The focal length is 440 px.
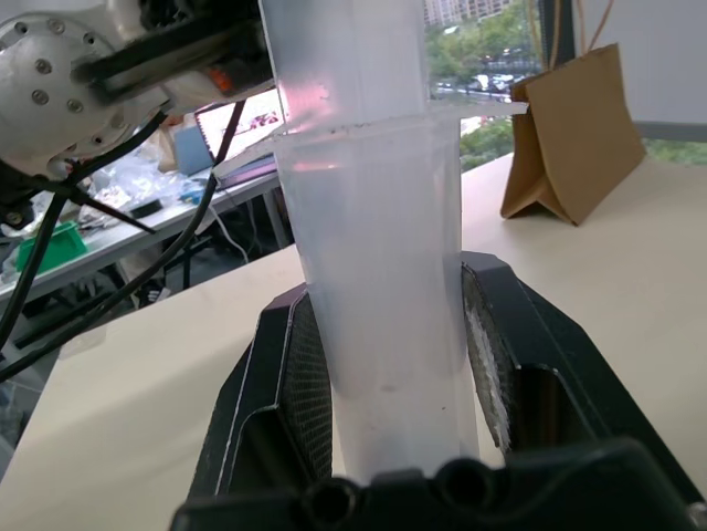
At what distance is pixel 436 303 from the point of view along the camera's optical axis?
0.281 feet

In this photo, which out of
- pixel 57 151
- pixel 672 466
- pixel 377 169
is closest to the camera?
pixel 672 466

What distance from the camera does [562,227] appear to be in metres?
0.480

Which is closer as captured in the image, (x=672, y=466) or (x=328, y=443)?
(x=672, y=466)

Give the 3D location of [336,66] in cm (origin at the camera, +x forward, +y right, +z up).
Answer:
(7.5, -0.2, 3.4)

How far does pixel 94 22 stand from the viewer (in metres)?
0.175

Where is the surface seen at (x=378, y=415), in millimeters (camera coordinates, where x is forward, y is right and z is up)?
(94, 7, -32)

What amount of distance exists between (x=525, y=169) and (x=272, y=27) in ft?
1.393

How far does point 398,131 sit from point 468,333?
4.3 centimetres

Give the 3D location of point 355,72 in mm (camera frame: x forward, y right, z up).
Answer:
(75, 1, 33)

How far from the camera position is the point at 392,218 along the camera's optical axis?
0.259ft

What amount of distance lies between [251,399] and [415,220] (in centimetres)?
4.2

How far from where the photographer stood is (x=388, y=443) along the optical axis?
9.6cm

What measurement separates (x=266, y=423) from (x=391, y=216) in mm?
41

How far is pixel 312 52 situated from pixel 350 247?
0.114 feet

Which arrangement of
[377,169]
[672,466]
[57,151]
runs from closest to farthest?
[672,466] → [377,169] → [57,151]

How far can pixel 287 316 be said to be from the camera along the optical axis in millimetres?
80

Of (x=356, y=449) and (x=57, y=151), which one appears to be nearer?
(x=356, y=449)

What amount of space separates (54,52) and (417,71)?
170 mm

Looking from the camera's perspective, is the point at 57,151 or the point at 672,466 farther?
the point at 57,151

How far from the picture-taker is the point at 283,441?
63mm

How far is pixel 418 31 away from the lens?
78mm

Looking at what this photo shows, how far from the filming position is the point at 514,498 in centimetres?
5.2
